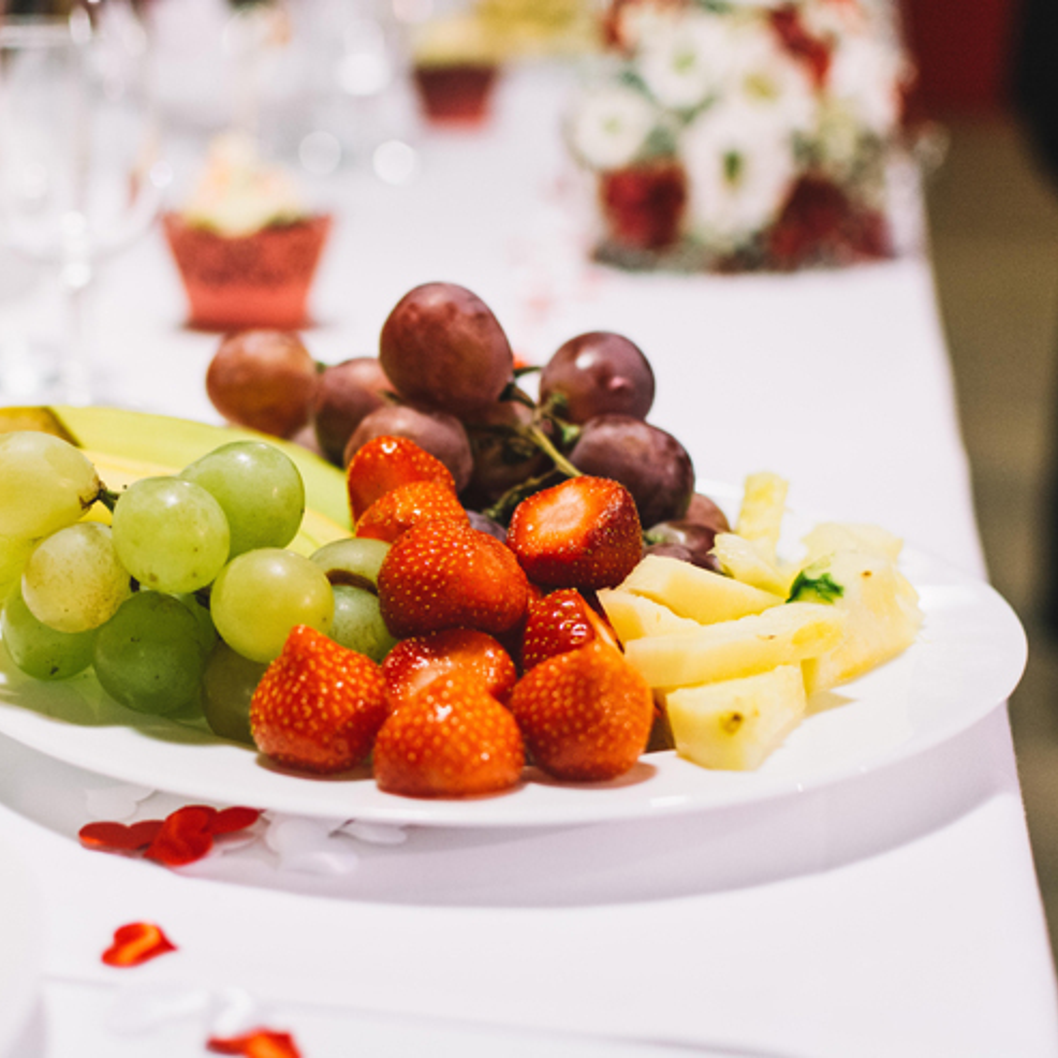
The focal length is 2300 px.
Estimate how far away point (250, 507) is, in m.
0.573
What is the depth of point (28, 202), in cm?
87.9
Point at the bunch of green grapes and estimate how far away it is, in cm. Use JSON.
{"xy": [149, 574], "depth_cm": 55.1}
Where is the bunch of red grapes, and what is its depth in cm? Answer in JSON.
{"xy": [475, 413], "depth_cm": 66.4}
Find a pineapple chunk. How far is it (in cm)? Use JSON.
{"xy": [739, 644], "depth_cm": 54.2}
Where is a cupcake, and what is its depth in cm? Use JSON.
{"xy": [245, 243], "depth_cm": 103.3}
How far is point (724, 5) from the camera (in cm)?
119.9
